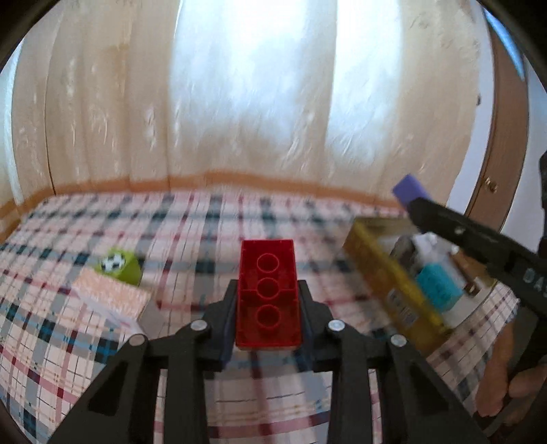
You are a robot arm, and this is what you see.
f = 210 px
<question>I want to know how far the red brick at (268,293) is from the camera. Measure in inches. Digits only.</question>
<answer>4.4</answer>
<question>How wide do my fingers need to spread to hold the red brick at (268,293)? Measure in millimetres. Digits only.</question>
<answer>31</answer>
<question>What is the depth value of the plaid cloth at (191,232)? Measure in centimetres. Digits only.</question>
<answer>26.6</answer>
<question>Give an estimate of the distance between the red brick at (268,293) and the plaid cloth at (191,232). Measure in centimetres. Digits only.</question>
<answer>18.7</answer>
